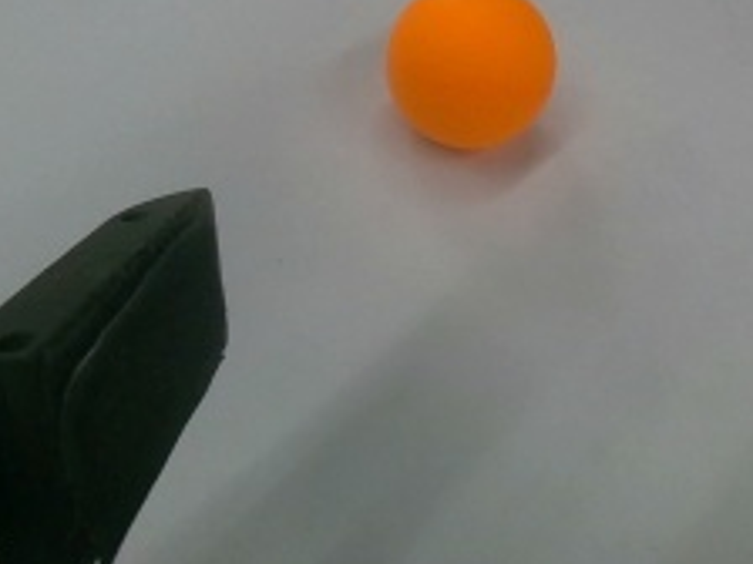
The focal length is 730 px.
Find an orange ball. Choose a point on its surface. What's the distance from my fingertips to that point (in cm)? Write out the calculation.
Where the fingertips would meet: at (520, 226), depth ≈ 11.4 cm
Orange ball: at (468, 48), depth ≈ 15.7 cm
Forward = object depth - fingertip depth = 15.7 - 11.4 = 4.3 cm
Right of the fingertips ≈ -0.7 cm
Down from the fingertips ≈ -3.5 cm
Total distance = √(forward² + right² + down²) = √(4.3² + (-0.7)² + (-3.5)²) = 5.6 cm
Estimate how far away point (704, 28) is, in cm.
22.2
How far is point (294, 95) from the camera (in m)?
0.19
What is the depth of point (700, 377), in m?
0.15
